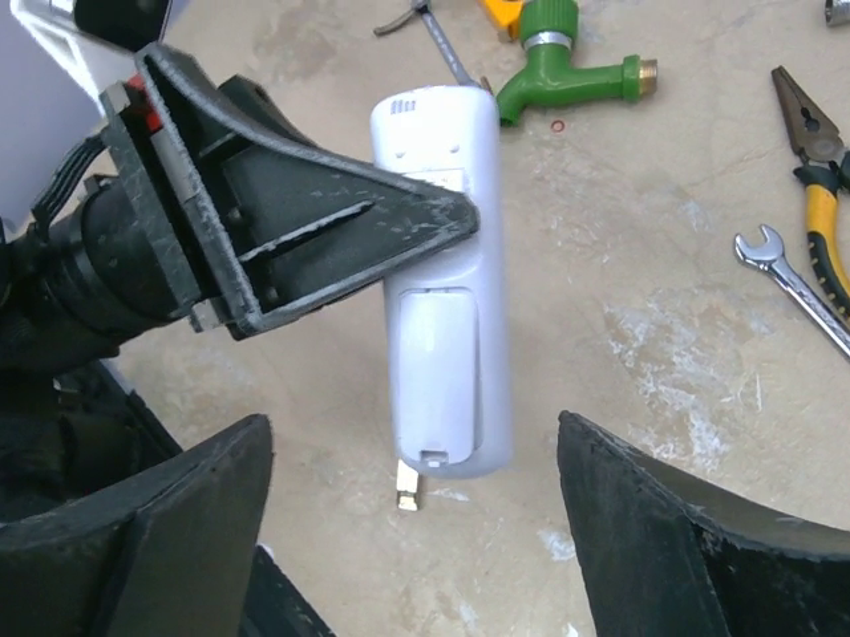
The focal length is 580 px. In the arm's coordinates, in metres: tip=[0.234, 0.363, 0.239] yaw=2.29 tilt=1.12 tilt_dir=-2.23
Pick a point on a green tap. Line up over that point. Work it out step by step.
Green tap: pixel (550, 82)
Going straight down, the gripper lands at: (486, 445)
Gap right in the picture ≈ 0.019 m
Gap up in the picture ≈ 0.237 m
Picture right, in the arm's axes = (cos(yaw), sin(yaw)) = (cos(2.29), sin(2.29)) = (-0.659, 0.752)
Picture up, in the arm's axes = (-sin(yaw), cos(yaw)) = (-0.752, -0.659)
Move = gap right × picture right + gap up × picture up = 0.019 × (-0.659, 0.752) + 0.237 × (-0.752, -0.659) = (-0.191, -0.142) m
Target = tip + move = (0.234, 0.363) + (-0.191, -0.142) = (0.043, 0.221) m
Distance to move = √((-0.191)² + (-0.142)²) = 0.238 m
Lined up already (within 0.02 m)? 0.238 ≥ 0.02, so no
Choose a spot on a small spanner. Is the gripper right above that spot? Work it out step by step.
Small spanner: pixel (765, 258)
Going straight down, the gripper lands at: (486, 445)
Gap right in the picture ≈ 0.128 m
Gap up in the picture ≈ 0.110 m
Picture right, in the arm's axes = (cos(yaw), sin(yaw)) = (cos(2.29), sin(2.29)) = (-0.659, 0.752)
Picture up, in the arm's axes = (-sin(yaw), cos(yaw)) = (-0.752, -0.659)
Move = gap right × picture right + gap up × picture up = 0.128 × (-0.659, 0.752) + 0.110 × (-0.752, -0.659) = (-0.167, 0.024) m
Target = tip + move = (0.234, 0.363) + (-0.167, 0.024) = (0.067, 0.387) m
Distance to move = √((-0.167)² + 0.024²) = 0.169 m
Lined up (within 0.02 m)? 0.169 ≥ 0.02, so no
